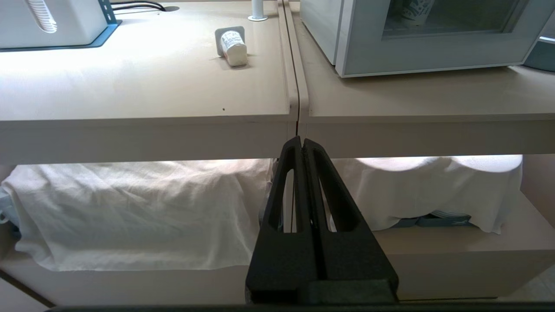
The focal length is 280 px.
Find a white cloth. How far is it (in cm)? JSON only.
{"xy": [162, 215], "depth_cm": 77.3}
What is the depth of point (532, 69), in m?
0.576
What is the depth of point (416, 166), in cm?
73.3
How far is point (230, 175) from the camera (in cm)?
73.6
